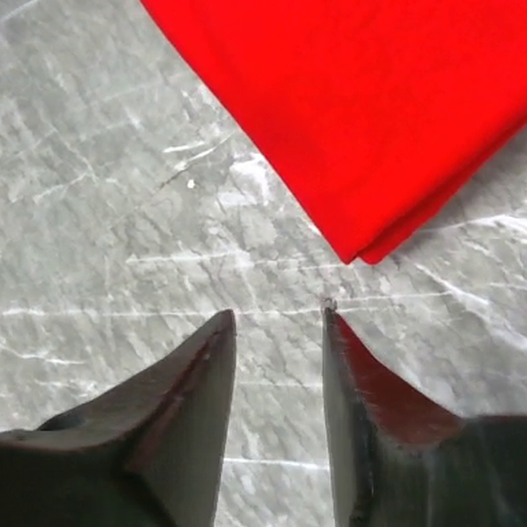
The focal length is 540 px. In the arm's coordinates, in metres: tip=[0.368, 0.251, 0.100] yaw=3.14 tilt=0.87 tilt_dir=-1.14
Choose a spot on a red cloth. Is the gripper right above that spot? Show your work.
Red cloth: pixel (378, 58)
Going straight down, the gripper lands at: (377, 281)
Offset right in the image ≈ 0.008 m
Offset up in the image ≈ 0.084 m
Image right, in the arm's axes = (cos(yaw), sin(yaw)) = (cos(3.14), sin(3.14)) = (-1.000, 0.002)
Image up, in the arm's axes = (-sin(yaw), cos(yaw)) = (-0.002, -1.000)
Move = offset right * image right + offset up * image up = 0.008 * (-1.000, 0.002) + 0.084 * (-0.002, -1.000) = (-0.008, -0.084) m
Goal = tip + move = (0.368, 0.251) + (-0.008, -0.084) = (0.360, 0.167) m
Length of the move = sqrt((-0.008)^2 + (-0.084)^2) = 0.084 m
Lined up (within 0.02 m)? 0.084 >= 0.02, so no
